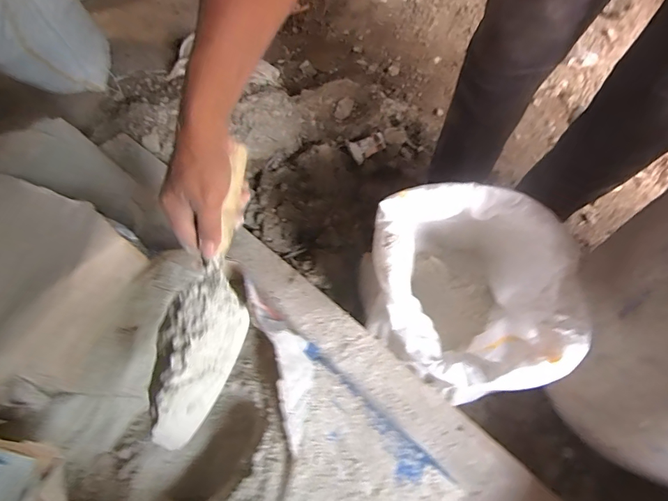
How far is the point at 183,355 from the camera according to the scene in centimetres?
33.9

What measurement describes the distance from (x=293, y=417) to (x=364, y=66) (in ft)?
3.235

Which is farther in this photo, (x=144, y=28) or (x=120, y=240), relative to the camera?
(x=144, y=28)

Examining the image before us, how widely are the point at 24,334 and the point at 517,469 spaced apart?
694 millimetres

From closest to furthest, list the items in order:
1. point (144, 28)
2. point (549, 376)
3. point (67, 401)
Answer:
point (549, 376), point (67, 401), point (144, 28)

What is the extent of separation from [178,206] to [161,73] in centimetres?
87.8

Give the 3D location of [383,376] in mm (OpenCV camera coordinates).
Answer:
(84, 214, 666)

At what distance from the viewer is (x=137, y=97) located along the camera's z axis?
1005mm

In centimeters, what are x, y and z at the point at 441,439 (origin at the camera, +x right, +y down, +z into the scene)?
(17.6, 30.9, 63.8)

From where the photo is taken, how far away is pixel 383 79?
1.110 meters

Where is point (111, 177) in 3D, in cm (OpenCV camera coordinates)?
(-41.6, -13.7, 73.3)

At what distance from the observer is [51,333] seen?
0.448 metres

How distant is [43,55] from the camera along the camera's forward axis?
0.882 metres

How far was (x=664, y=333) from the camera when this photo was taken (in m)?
0.409

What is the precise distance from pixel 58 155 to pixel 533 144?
3.490ft

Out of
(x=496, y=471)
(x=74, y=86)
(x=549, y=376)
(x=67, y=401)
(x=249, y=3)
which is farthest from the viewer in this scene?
(x=74, y=86)

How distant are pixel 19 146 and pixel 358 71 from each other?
2.703 feet

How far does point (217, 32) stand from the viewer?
343 millimetres

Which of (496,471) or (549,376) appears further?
(496,471)

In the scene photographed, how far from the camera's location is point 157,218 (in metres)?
0.659

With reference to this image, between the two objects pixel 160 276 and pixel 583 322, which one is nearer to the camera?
pixel 583 322

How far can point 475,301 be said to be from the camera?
2.243 ft

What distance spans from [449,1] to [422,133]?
538 mm
